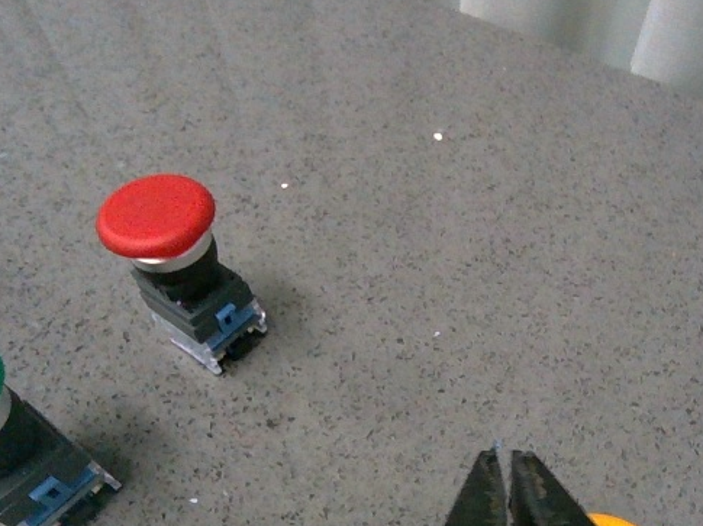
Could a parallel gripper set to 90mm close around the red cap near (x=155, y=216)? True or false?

True.

